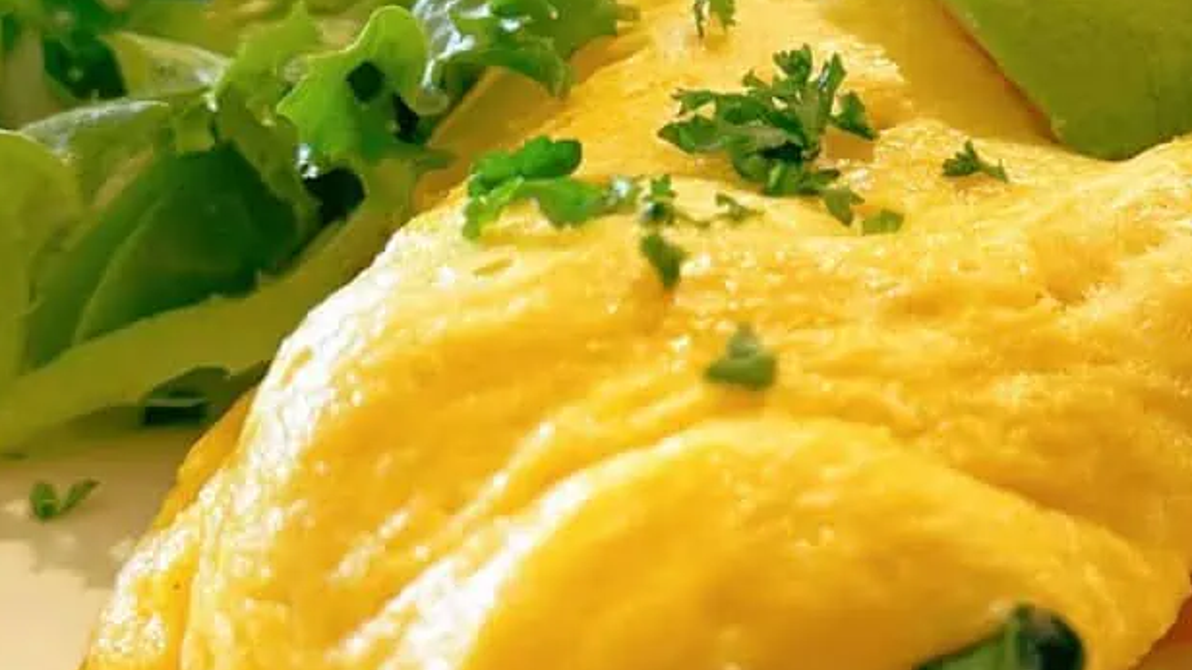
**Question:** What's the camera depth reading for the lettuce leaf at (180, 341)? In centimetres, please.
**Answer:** 33.5

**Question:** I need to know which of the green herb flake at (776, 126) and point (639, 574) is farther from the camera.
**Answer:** green herb flake at (776, 126)

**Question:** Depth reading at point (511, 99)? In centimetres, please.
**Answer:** 33.5

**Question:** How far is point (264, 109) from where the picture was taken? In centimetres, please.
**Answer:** 33.7

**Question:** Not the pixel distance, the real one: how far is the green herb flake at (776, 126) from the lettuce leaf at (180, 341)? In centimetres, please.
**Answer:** 8.7

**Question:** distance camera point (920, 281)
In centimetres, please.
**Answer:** 27.5

